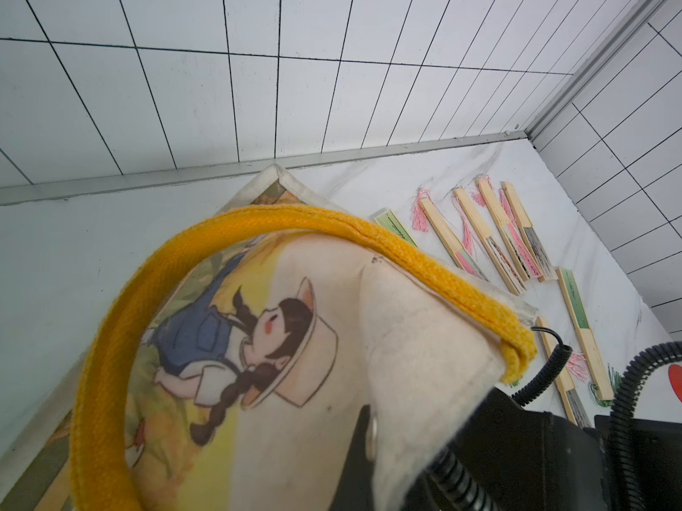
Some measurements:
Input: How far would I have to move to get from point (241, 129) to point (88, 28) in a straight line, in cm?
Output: 15.0 centimetres
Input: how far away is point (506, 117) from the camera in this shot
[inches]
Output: 24.4 inches
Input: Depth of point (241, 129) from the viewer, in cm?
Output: 39.2 centimetres
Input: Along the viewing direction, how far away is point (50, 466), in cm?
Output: 25.4 centimetres
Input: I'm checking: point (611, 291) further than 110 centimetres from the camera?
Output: no
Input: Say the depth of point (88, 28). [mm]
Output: 267 millimetres
